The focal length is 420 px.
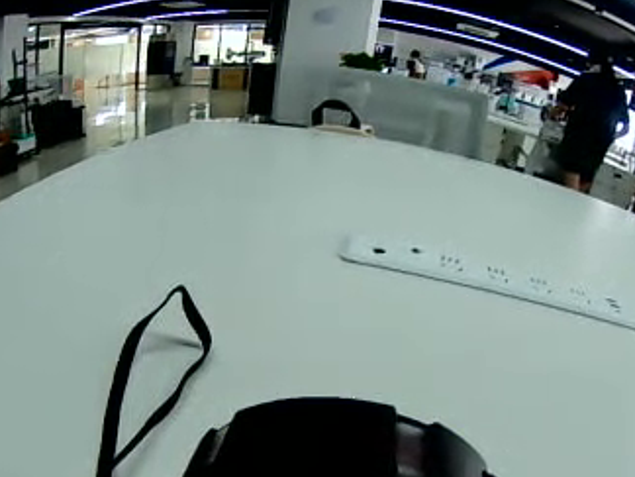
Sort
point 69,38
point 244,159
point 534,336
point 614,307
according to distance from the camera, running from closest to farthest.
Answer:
point 534,336
point 614,307
point 244,159
point 69,38

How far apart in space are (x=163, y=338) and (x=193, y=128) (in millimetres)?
710

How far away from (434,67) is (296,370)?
5.232 metres

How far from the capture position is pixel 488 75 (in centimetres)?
521.8

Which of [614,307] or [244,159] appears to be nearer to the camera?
[614,307]

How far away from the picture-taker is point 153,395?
17.7cm

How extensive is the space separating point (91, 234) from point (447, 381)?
1.041 feet

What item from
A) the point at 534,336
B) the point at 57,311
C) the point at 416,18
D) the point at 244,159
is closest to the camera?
the point at 57,311

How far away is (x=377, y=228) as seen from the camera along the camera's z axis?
39.0cm

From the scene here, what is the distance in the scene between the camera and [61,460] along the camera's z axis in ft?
0.441

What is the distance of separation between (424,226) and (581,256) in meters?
0.201

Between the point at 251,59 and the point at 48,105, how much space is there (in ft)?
8.943

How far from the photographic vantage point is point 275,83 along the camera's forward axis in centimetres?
479.4

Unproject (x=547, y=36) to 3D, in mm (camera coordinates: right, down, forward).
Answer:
(3303, -3320, 5089)

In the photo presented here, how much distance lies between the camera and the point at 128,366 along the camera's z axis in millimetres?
189

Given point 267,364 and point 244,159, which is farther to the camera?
point 244,159

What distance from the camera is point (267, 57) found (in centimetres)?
533.5

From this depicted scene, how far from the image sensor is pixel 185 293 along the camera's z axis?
0.207 metres

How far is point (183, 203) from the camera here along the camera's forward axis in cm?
41.3

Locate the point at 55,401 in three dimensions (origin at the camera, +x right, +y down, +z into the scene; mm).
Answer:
(-132, 71, 164)

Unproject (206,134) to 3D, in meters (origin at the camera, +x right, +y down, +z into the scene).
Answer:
(-0.215, -0.209, 0.775)

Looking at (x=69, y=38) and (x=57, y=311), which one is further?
(x=69, y=38)

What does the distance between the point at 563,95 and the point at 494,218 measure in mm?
2482
